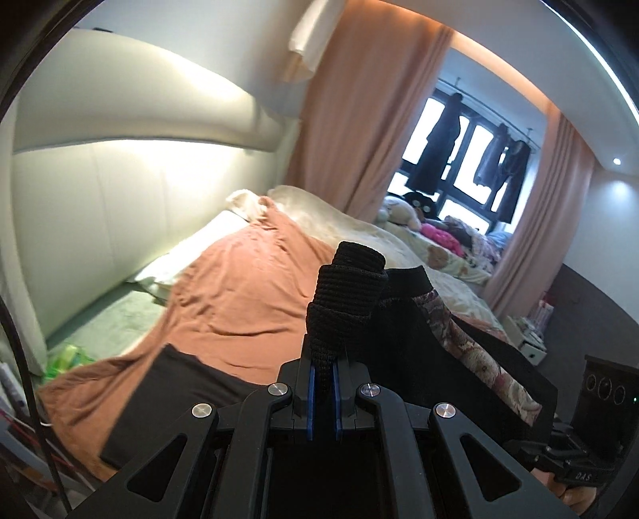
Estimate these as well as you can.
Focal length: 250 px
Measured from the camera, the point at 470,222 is 7.3 feet away.
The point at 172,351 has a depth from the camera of 1.4 feet.
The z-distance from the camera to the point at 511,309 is 5.3 feet.
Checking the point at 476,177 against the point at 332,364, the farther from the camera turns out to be the point at 476,177.
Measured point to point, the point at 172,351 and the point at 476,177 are 7.9 feet apart.
